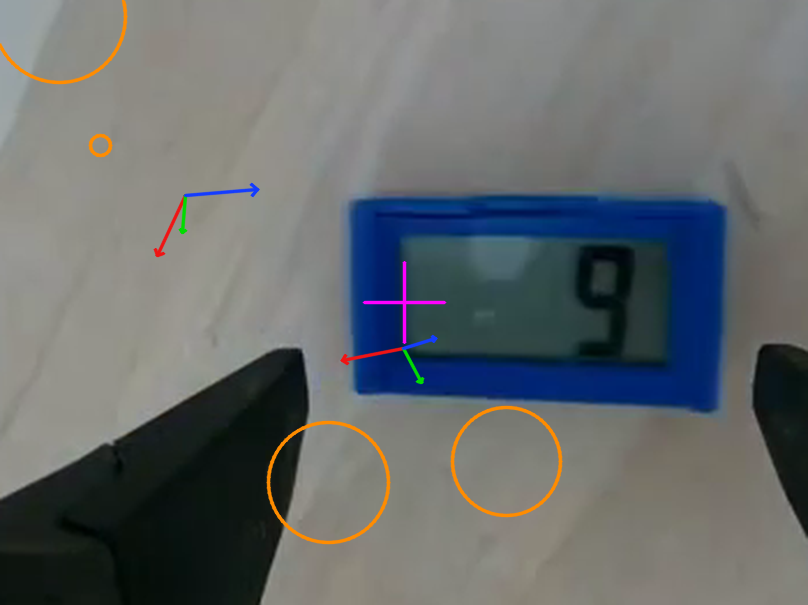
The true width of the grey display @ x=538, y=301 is 3.8 centimetres.
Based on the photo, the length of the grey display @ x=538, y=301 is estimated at 6.8 centimetres.
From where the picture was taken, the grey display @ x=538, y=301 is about 14.0 centimetres away.
